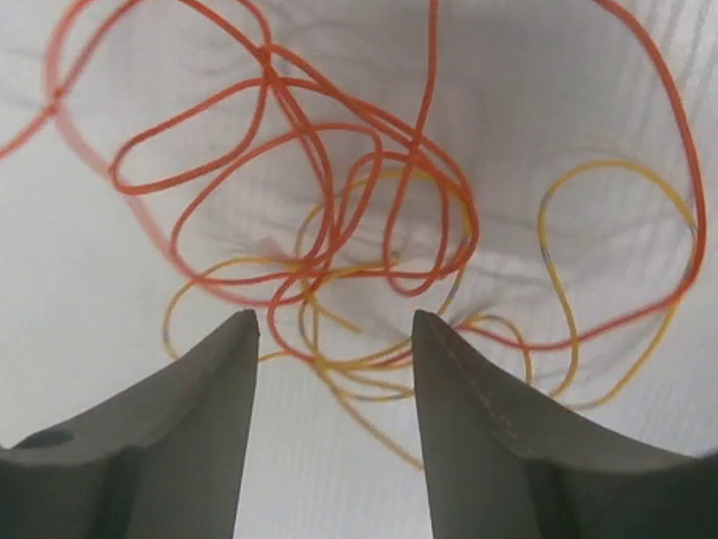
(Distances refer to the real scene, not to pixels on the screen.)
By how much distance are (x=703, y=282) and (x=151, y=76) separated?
0.534ft

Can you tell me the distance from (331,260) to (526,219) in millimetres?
59

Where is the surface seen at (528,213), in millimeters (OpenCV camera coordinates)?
(46, -16, 166)

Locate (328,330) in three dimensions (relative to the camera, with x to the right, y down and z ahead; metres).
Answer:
(-0.010, 0.019, 0.201)

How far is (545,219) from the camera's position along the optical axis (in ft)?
0.544

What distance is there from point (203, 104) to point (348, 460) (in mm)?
135

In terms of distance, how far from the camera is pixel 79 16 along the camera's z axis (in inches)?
6.81

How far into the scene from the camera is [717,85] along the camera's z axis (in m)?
0.141

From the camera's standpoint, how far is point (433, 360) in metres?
0.109

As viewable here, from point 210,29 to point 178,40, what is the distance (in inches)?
0.42

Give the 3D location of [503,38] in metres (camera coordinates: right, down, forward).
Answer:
(0.035, -0.056, 0.148)

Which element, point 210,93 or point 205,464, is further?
point 210,93

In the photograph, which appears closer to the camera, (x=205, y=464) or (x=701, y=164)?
(x=205, y=464)

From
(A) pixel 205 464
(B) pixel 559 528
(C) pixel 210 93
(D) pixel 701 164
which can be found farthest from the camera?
(C) pixel 210 93

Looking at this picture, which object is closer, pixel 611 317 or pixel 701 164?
pixel 701 164

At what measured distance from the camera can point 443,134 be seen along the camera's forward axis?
0.162 meters

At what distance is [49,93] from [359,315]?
0.120 m

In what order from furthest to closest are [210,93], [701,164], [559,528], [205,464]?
1. [210,93]
2. [701,164]
3. [205,464]
4. [559,528]

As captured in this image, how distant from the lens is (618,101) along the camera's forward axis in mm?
148

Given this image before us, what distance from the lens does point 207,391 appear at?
94 mm

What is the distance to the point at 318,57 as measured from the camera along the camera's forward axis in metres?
0.161

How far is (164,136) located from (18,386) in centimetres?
14.9

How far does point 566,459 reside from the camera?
0.216ft
